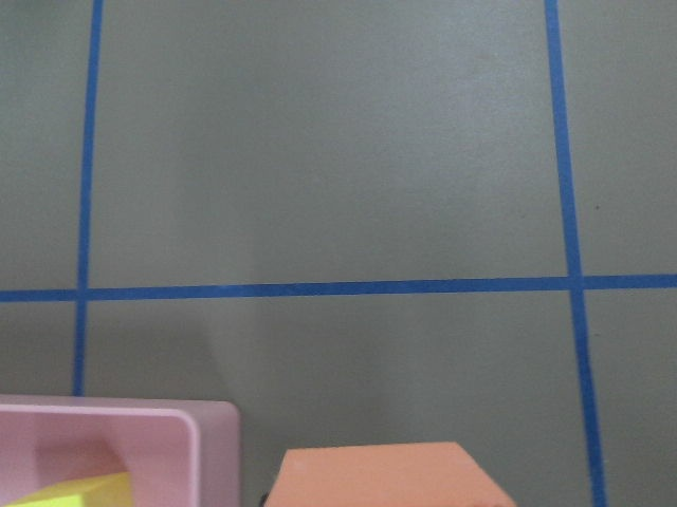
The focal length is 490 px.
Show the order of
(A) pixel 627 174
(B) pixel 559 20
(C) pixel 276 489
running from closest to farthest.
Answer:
1. (C) pixel 276 489
2. (A) pixel 627 174
3. (B) pixel 559 20

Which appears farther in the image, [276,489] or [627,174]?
[627,174]

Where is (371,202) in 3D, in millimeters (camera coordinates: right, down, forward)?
(27, -40, 392)

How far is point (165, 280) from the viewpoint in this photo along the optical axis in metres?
0.404

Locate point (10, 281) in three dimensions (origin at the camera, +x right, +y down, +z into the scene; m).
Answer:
(-0.285, 0.026, 0.422)

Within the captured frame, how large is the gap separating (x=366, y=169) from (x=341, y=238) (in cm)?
6.0

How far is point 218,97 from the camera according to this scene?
0.423 meters

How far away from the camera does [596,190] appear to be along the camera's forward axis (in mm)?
370

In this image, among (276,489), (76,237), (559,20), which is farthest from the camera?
(76,237)

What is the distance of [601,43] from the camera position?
0.387 metres

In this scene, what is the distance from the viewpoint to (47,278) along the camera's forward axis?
41.8cm

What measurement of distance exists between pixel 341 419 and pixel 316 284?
0.105 m

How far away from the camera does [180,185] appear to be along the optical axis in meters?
0.416

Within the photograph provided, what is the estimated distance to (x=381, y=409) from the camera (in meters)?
0.367

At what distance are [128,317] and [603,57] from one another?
437 millimetres

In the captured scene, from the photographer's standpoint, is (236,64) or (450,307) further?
(236,64)

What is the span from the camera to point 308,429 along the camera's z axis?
1.217 feet

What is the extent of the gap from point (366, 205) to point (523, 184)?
12.2 centimetres

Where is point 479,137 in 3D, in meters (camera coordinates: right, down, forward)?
(0.112, -0.091, 0.388)

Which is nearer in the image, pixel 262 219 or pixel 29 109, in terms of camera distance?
pixel 262 219

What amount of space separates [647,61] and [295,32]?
286 millimetres

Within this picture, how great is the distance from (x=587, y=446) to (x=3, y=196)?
0.520 meters

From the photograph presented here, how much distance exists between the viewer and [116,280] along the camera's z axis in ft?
1.344
